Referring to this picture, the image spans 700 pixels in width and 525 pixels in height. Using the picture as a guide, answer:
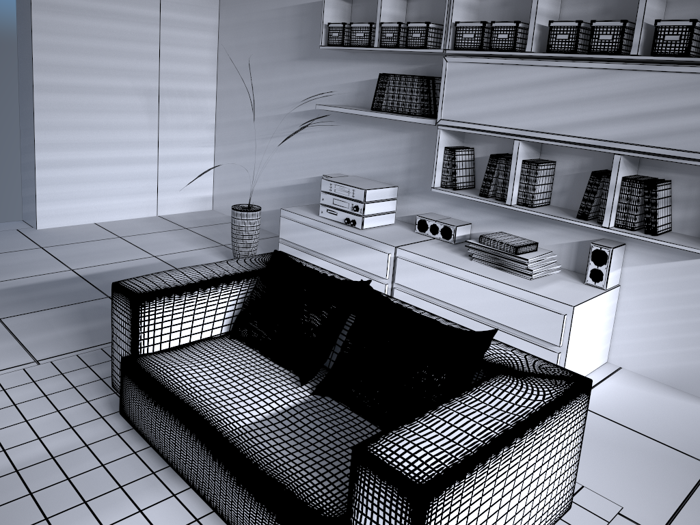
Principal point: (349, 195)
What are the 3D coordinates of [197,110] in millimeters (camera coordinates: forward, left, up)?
(5815, 1475, 821)

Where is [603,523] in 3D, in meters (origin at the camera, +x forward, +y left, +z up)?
(2.07, -0.87, -1.13)

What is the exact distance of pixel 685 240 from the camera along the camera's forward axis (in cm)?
287

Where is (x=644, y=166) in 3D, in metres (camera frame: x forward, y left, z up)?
(3.11, -1.52, 0.15)

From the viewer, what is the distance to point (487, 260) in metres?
3.41

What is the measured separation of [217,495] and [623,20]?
2.64 meters

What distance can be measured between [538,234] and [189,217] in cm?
346

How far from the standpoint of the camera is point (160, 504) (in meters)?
2.00

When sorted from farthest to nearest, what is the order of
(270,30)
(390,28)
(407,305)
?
(270,30), (390,28), (407,305)

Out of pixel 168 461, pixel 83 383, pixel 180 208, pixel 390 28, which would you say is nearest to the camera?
pixel 168 461

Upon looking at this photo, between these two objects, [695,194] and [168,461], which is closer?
[168,461]

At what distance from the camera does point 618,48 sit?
2887 millimetres

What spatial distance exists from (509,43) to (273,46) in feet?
8.23

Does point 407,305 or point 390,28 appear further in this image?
point 390,28

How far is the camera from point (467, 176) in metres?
3.78

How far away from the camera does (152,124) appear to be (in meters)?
5.53

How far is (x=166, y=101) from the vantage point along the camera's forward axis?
5577 millimetres

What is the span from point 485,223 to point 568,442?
6.71ft

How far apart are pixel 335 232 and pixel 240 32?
2502 millimetres

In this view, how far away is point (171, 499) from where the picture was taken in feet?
6.65

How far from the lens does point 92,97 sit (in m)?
5.10

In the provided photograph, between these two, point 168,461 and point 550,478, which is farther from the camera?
point 168,461

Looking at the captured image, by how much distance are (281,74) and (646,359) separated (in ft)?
11.5
